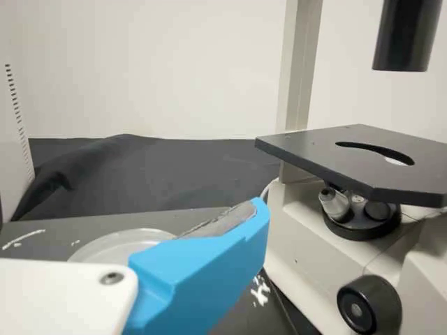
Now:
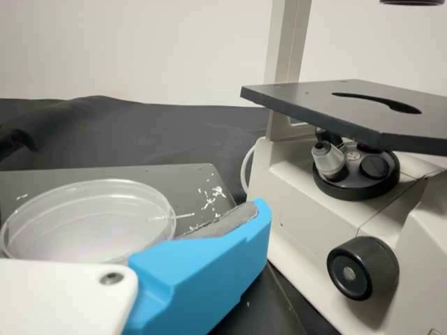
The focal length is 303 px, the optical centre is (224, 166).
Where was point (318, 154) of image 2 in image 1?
[325, 199]
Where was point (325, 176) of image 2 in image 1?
[333, 218]
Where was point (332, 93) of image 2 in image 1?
[336, 143]
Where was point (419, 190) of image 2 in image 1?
[417, 231]
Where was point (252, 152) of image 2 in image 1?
[267, 191]
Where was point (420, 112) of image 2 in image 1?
[413, 163]
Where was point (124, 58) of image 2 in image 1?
[148, 100]
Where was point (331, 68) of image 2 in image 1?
[342, 102]
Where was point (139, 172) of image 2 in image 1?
[168, 216]
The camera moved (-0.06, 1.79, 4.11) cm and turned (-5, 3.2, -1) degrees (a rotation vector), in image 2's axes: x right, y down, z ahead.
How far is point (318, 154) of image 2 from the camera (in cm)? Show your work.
Same point in image 1: (325, 199)
Lens distortion: small
Without the rotation = (325, 199) rotated by (5, -3.2, 1) degrees = (306, 174)
Parallax in y = 174 - 154 = 20 px
Pixels from centre = 174 - 166 = 8 px
Depth = (focal length · move down - pixels from centre · move ahead) / parallax = (303 · 1.79 - 8 · 4.11) / 20 = (542.37 - 32.88) / 20 = 509.49 / 20 = 25.5 cm
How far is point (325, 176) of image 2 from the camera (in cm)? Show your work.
Same point in image 1: (333, 218)
Lens distortion: small
Without the rotation = (333, 218) rotated by (5, -3.2, 1) degrees = (312, 192)
Parallax in y = 192 - 176 = 16 px
Pixels from centre = 192 - 166 = 26 px
Depth = (focal length · move down - pixels from centre · move ahead) / parallax = (303 · 1.79 - 26 · 4.11) / 16 = (542.37 - 106.86) / 16 = 435.51 / 16 = 27.2 cm
